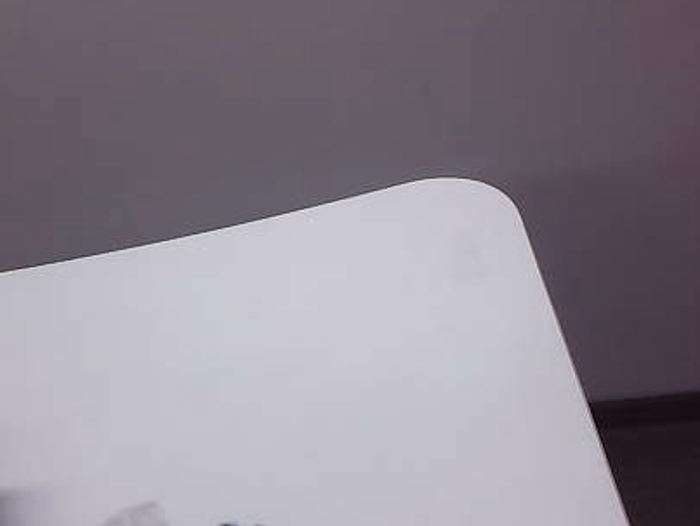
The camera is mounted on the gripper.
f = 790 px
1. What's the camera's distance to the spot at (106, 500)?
Maybe 13.6 inches.
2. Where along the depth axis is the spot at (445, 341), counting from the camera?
Roughly 15.6 inches from the viewpoint.
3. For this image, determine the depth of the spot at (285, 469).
The depth is 13.7 inches.
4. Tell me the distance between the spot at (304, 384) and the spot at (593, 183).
20.3 inches
